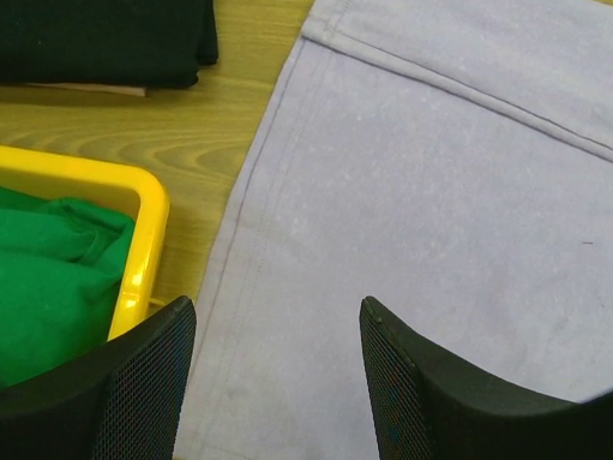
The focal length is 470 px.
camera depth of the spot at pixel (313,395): 26.8 centimeters
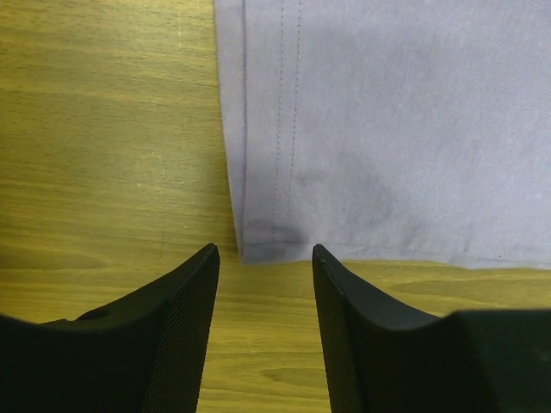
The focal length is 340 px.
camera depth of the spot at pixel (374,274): 17.3 centimeters
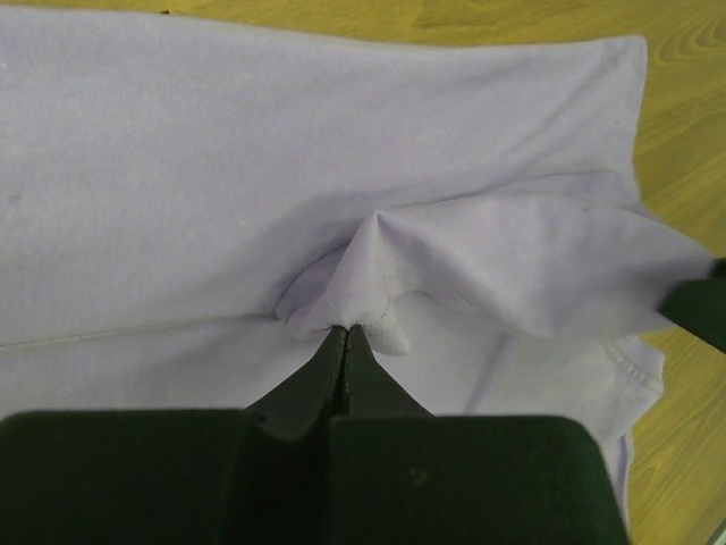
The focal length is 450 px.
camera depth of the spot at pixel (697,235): 34.2 centimeters
